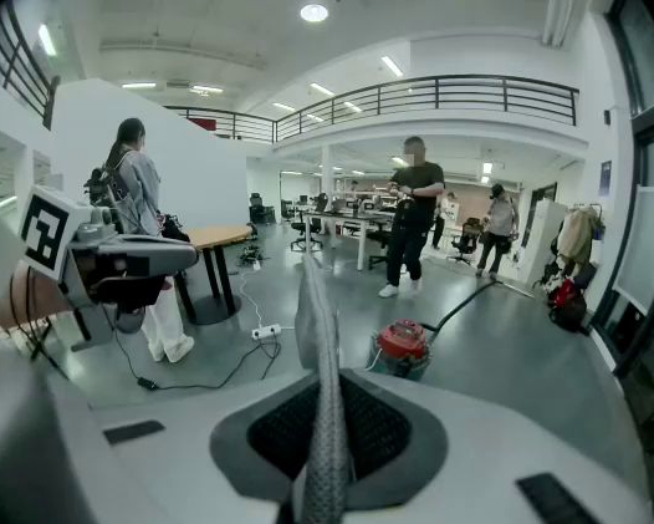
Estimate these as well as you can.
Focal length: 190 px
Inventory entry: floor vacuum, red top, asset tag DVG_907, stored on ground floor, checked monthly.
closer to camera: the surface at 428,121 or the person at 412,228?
The person at 412,228

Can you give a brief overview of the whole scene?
This is a bright, white-walled indoor workspace with a grey floor and a railed balcony above. Several people are standing around, with desks and office chairs further back and a red-topped machine with a dark hose on the floor. Cables and a white power strip lie on the floor near a round table on the left.

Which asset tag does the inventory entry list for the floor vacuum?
The floor vacuum's asset tag is DVG_907.

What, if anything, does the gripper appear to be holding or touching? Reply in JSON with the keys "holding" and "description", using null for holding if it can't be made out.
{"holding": null, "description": "A grey, textured upright strip is in the centre foreground, but it isn't clear whether it is part of the gripper or something it is touching."}

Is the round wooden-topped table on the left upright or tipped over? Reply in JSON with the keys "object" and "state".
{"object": "round wooden-topped table", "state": "upright"}

